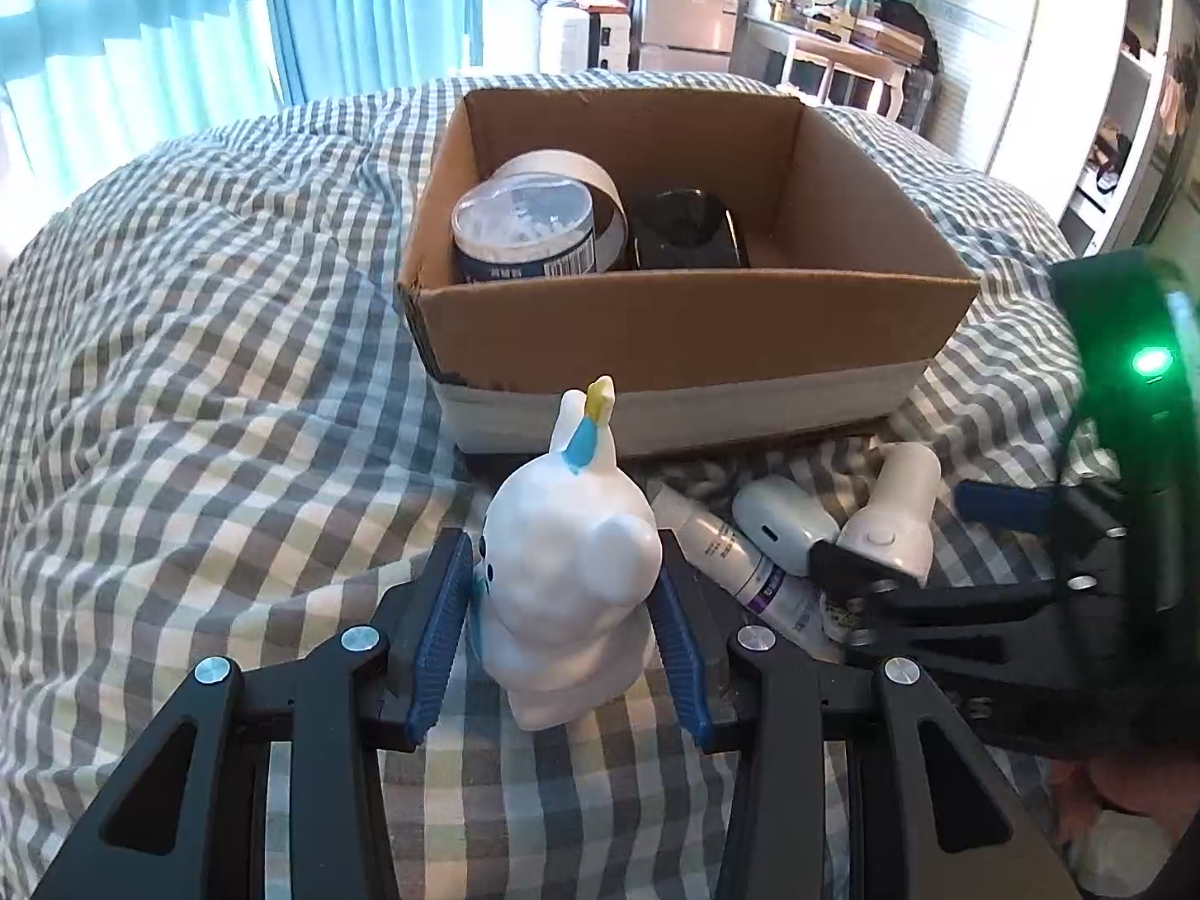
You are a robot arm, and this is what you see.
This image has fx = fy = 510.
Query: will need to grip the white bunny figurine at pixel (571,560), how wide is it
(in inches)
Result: 1.3 in
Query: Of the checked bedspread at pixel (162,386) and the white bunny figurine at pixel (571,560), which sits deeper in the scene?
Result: the checked bedspread
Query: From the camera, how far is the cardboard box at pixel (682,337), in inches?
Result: 6.1 in
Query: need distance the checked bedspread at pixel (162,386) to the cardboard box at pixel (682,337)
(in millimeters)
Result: 199 mm
